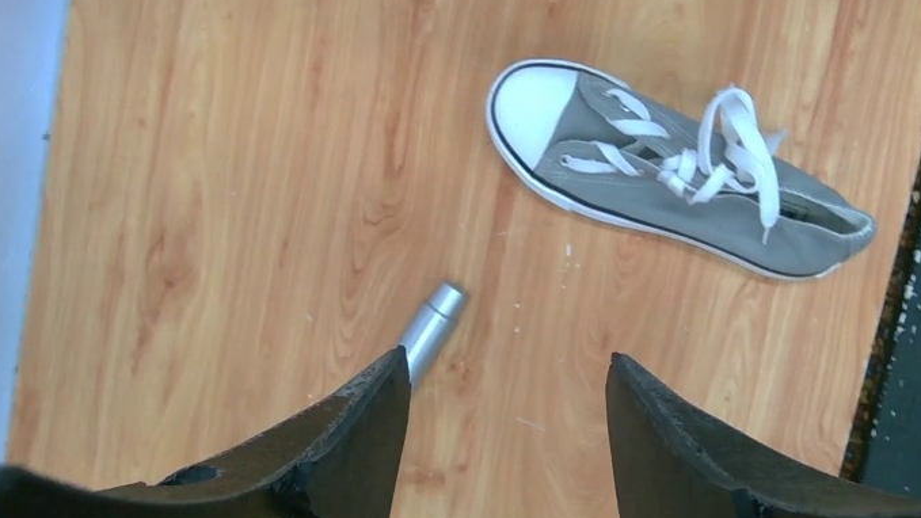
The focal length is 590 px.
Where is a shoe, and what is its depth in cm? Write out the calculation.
Position in the image: (635, 167)
Edge pixels: (488, 95), (874, 221)
Span in pixels = √((874 − 488)² + (221 − 95)²) = 406 px
Physical span ≈ 24.6 cm
Distance from the camera = focal length × physical span / span in pixels = 590 × 24.6 / 406 = 35.7 cm
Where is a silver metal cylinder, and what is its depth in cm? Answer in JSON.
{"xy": [436, 319], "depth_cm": 42.5}
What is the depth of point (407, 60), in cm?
45.3
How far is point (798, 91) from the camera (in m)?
0.391
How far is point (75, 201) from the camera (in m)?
0.532
